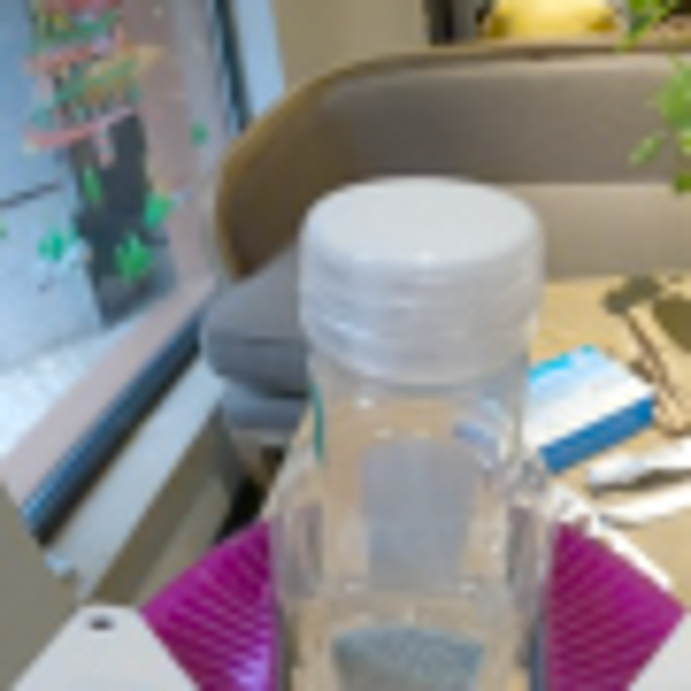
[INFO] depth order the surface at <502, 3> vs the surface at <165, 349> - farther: The surface at <502, 3>.
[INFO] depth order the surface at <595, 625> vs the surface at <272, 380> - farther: The surface at <272, 380>.
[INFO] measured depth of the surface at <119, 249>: 1.24 m.
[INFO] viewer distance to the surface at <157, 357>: 1.34 m.
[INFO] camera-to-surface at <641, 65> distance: 1.25 m.
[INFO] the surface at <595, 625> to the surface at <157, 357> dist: 1.31 m.
